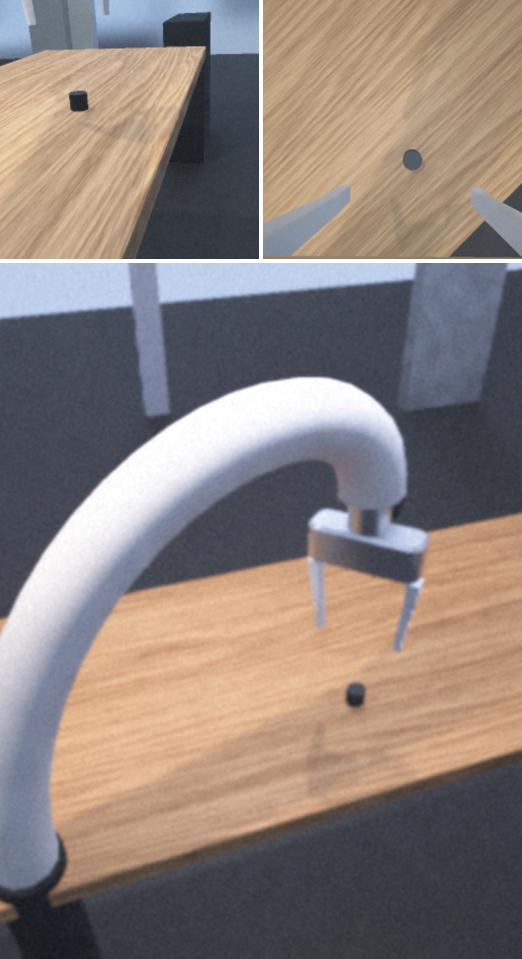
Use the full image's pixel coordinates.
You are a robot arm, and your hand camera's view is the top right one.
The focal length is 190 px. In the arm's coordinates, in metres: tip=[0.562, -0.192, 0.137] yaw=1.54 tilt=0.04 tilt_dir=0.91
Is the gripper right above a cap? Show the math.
Cap: at (412, 160)
Spot straight below the gripper: (409, 168)
Error right in the image ≈ 0.004 m
Error up in the image ≈ 0.012 m
Image right, in the arm's axes = (cos(yaw), sin(yaw)) = (cos(1.54), sin(1.54)) = (0.031, 1.000)
Image up, in the arm's axes = (-sin(yaw), cos(yaw)) = (-1.000, 0.031)
Move = error right · image right + error up · image up = 0.004 · (0.031, 1.000) + 0.012 · (-1.000, 0.031) = (-0.012, 0.004) m
New position = tip + move = (0.562, -0.192) + (-0.012, 0.004) = (0.550, -0.188) m
Length of the move = √((-0.012)² + 0.004²) = 0.013 m
Lined up (within 0.02 m)? 0.013 < 0.02, so yes
